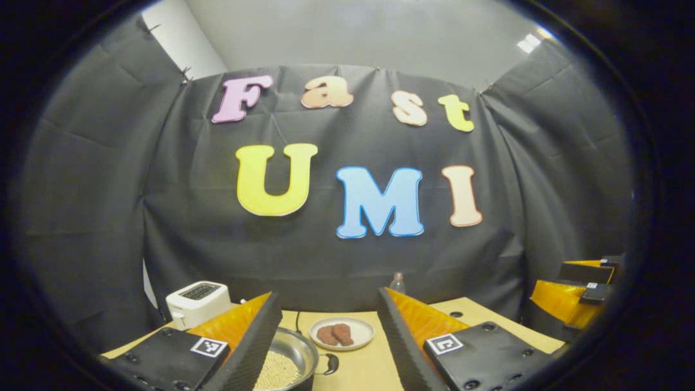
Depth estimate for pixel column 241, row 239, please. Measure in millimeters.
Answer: I'd say 734 mm.
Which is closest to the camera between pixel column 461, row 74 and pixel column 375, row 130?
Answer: Should be pixel column 375, row 130.
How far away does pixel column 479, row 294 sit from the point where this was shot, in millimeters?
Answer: Around 769 mm.
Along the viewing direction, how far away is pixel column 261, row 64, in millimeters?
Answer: It's 1931 mm away.
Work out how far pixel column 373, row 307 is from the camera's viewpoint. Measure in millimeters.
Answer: Roughly 748 mm from the viewpoint.
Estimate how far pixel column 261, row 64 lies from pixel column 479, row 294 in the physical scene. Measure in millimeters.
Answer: Just about 3206 mm.
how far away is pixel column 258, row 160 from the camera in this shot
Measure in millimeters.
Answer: Somewhere near 805 mm.
